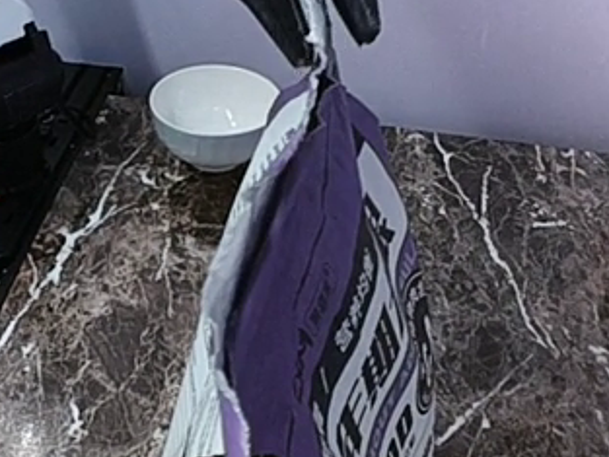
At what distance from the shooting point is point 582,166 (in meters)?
0.686

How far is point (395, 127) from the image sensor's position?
0.699 m

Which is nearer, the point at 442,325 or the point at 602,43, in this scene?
the point at 442,325

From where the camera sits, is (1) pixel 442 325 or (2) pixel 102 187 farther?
(2) pixel 102 187

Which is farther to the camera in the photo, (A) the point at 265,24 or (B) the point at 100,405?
(B) the point at 100,405

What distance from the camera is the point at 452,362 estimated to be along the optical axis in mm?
482

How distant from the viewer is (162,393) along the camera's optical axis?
0.435m

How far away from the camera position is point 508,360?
48.8cm

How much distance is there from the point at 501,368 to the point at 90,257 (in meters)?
0.329

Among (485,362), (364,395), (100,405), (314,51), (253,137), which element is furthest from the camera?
(253,137)

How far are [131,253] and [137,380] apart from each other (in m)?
0.121

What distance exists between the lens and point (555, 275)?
1.838ft

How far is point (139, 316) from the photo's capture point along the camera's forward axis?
1.572 feet

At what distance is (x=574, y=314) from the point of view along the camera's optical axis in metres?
0.530

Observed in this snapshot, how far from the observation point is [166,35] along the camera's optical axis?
70.5 cm

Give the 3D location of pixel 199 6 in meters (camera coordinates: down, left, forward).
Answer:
(-0.237, 0.111, 0.681)

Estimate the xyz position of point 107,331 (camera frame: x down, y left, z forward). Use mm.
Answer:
(76, 140, 463)

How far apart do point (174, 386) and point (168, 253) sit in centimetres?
12.5

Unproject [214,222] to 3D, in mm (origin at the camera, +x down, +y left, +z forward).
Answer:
(-5, 76, 561)

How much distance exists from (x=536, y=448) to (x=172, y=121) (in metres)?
0.408

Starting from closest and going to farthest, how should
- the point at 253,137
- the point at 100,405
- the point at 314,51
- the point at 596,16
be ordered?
the point at 314,51
the point at 100,405
the point at 253,137
the point at 596,16

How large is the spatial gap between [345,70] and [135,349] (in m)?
0.404

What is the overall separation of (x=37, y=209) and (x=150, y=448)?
0.247 metres
